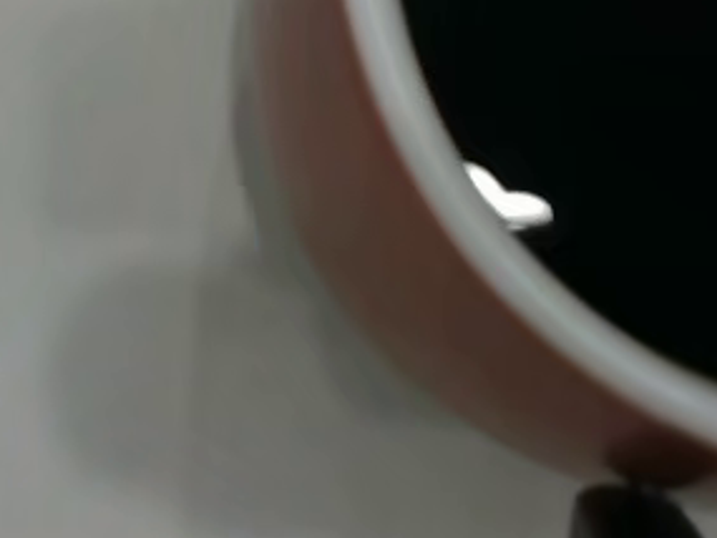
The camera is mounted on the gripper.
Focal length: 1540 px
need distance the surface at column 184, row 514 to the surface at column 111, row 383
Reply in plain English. Looks like 1.8 centimeters.
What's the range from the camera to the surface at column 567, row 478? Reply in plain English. 18.7 centimeters, roughly.
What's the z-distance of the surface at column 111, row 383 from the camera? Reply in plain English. The camera is 18.9 centimeters from the surface at column 111, row 383.
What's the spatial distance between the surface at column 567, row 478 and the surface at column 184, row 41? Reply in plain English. About 7.1 centimeters.
